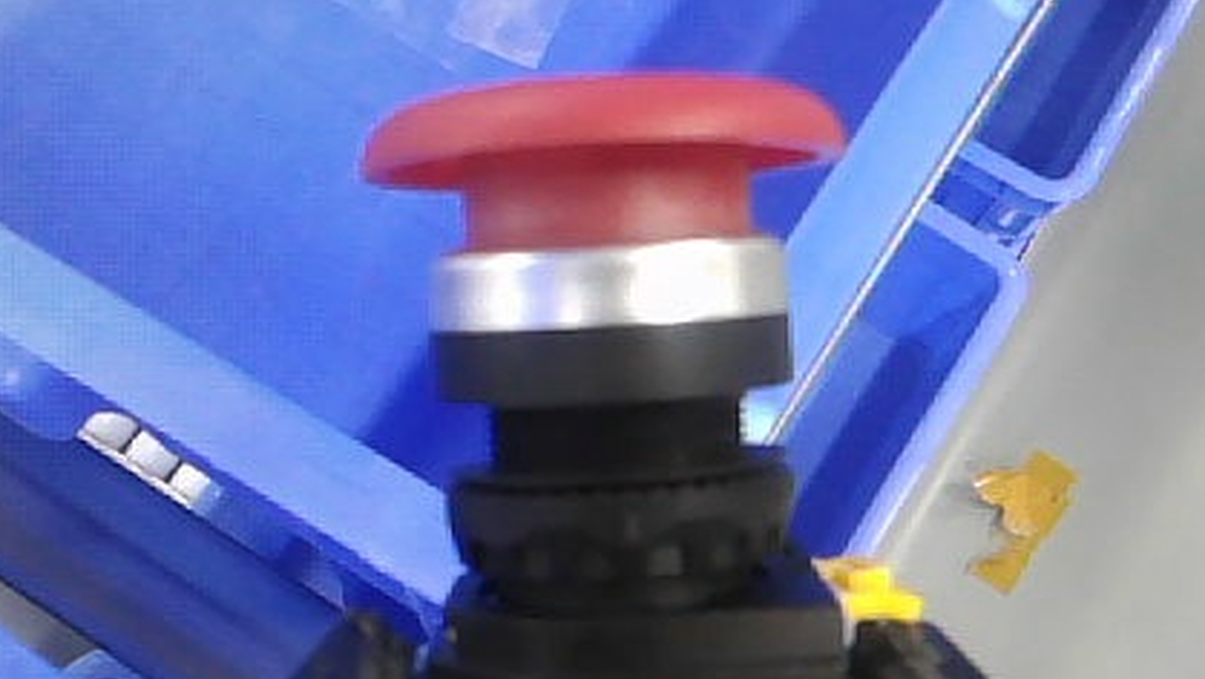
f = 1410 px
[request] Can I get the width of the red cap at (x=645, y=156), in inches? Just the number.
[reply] 0.5
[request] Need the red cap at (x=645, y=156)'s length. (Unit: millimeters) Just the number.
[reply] 39
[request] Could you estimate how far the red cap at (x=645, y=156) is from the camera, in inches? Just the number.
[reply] 4.3
